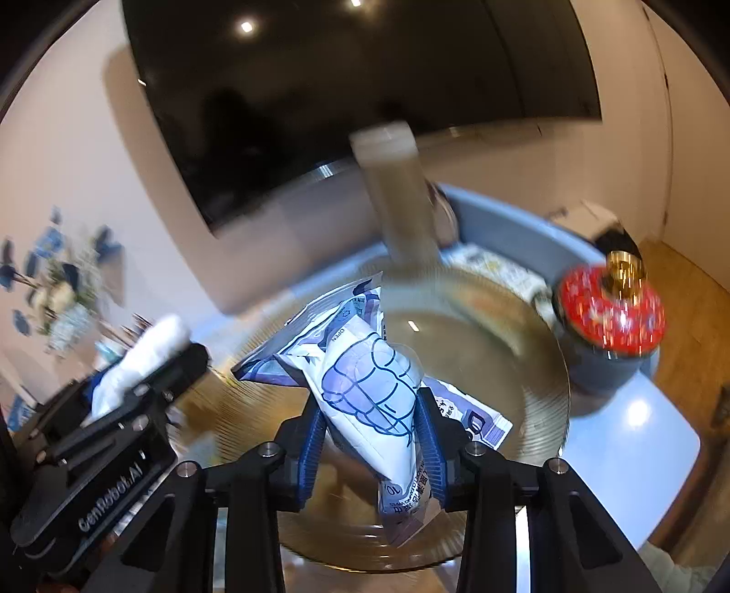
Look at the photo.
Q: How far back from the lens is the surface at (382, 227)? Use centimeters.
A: Approximately 35cm.
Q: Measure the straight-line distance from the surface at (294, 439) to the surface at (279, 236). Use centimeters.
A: Estimated: 43cm.
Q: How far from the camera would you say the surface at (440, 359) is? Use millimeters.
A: It's about 277mm away.
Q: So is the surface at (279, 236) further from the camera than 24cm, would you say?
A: yes
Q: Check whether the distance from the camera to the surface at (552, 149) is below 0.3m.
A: no
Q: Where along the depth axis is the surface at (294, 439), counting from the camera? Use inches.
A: I'd estimate 3in.
